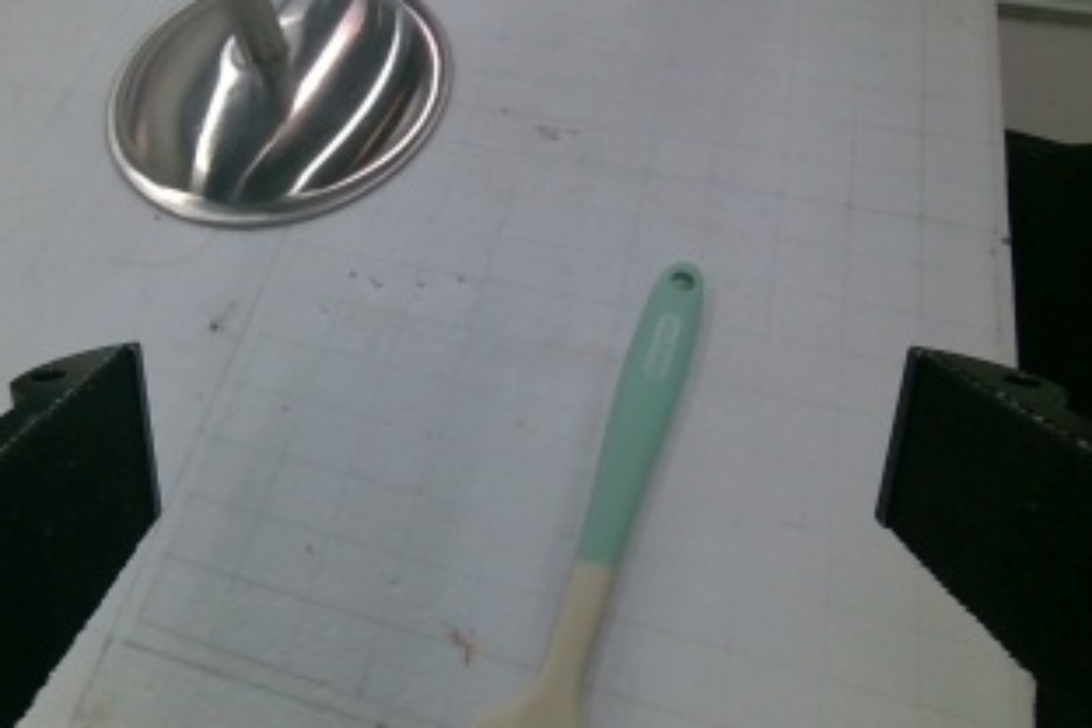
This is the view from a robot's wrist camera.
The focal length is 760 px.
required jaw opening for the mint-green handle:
1.7 centimeters.
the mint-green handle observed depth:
24.5 centimeters.
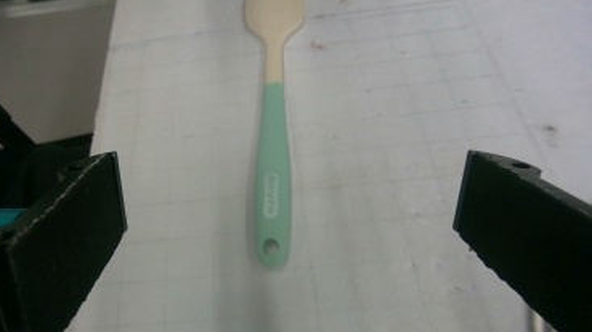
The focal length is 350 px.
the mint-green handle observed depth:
18.8 centimeters.
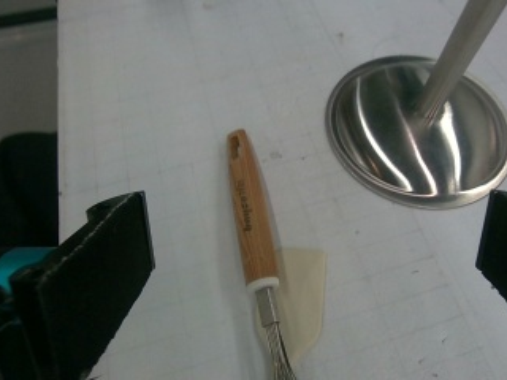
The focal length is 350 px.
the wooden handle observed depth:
21.9 centimeters.
